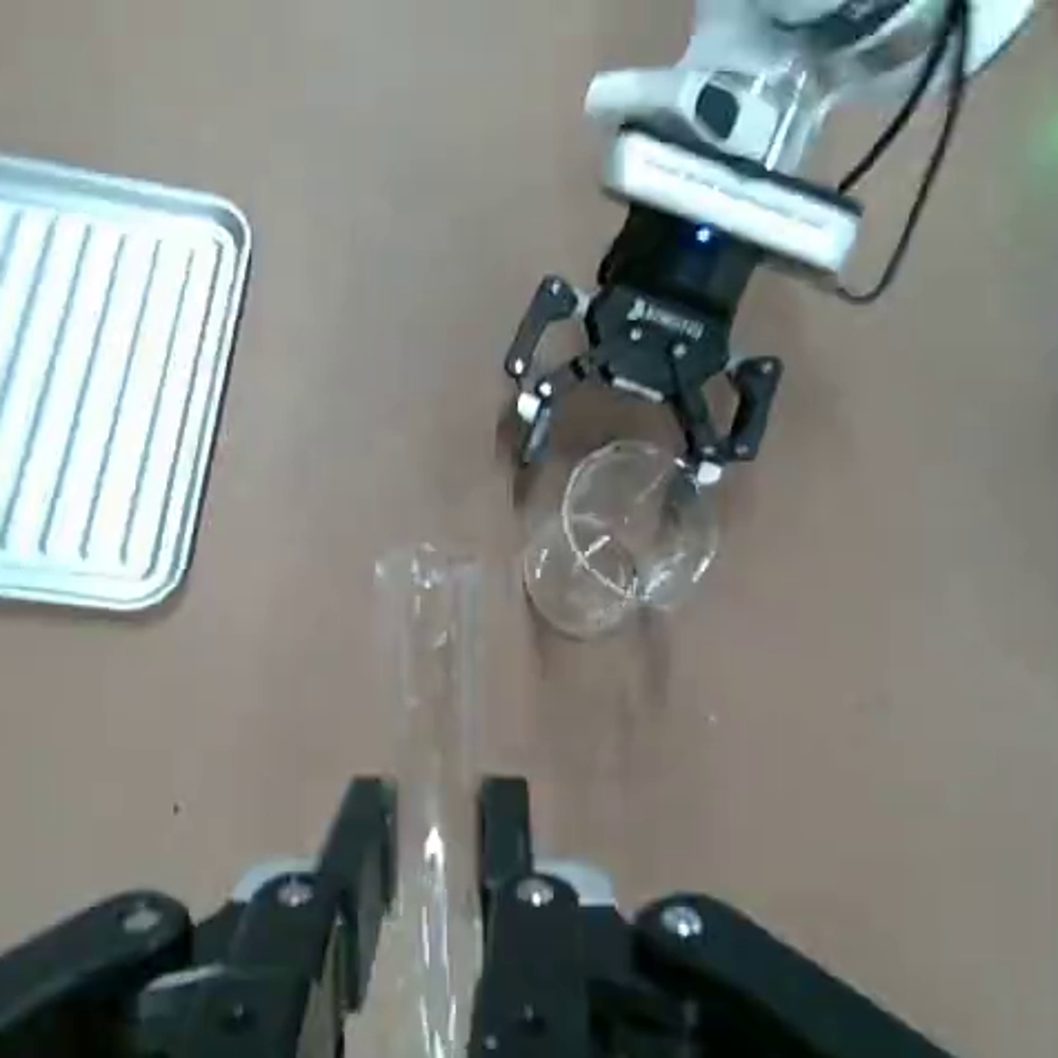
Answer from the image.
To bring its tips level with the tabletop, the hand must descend 29.5 centimeters.
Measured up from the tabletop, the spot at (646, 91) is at 15.9 centimeters.
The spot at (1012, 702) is 0.0 centimeters above the tabletop.
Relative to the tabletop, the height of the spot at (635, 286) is 9.7 centimeters.
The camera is 45.7 centimeters above the tabletop.
